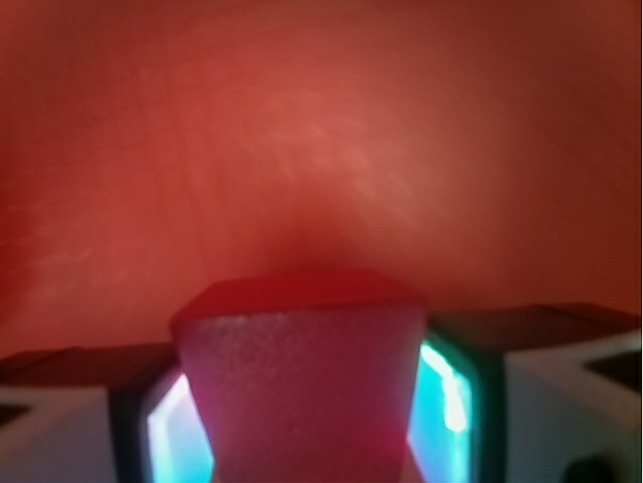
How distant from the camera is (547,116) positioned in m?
0.083

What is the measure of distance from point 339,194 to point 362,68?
3.3cm

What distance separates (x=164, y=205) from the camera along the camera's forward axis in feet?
0.294

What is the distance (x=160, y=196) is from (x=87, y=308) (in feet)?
0.132

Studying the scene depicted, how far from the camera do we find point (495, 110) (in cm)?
8.4

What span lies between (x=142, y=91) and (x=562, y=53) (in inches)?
4.48

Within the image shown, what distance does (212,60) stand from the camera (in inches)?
3.33

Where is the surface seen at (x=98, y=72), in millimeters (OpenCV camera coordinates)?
(-56, -47, 86)

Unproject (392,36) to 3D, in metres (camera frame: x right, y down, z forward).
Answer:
(0.022, -0.054, 0.082)

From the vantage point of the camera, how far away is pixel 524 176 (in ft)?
0.280

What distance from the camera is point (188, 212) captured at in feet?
0.295

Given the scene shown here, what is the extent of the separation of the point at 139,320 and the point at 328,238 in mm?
59

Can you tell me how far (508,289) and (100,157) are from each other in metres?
0.118

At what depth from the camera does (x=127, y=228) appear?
9.1cm

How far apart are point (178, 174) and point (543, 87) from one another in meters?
0.100

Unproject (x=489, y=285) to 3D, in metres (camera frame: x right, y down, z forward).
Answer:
(0.051, 0.011, 0.089)

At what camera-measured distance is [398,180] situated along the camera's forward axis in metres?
0.087

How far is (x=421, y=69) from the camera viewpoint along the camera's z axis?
0.273ft
